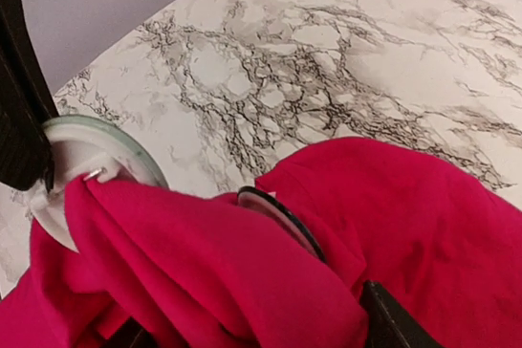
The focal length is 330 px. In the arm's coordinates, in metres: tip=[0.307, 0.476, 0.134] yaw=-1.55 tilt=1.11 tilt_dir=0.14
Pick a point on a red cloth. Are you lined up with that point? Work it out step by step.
Red cloth: pixel (228, 293)
Where the gripper would land if lowered straight down: (263, 304)
Offset right in the image ≈ 0.002 m
Offset up in the image ≈ -0.003 m
Image right, in the arm's axes = (cos(yaw), sin(yaw)) = (cos(-1.55), sin(-1.55)) = (0.021, -1.000)
Image up, in the arm's axes = (-sin(yaw), cos(yaw)) = (1.000, 0.021)
Move = offset right * image right + offset up * image up = 0.002 * (0.021, -1.000) + (-0.003) * (1.000, 0.021) = (-0.003, -0.002) m
New position = tip + move = (0.307, 0.476) + (-0.003, -0.002) = (0.304, 0.474) m
Length of the move = sqrt((-0.003)^2 + (-0.002)^2) = 0.004 m
Lined up (within 0.02 m)? 0.004 < 0.02, so yes
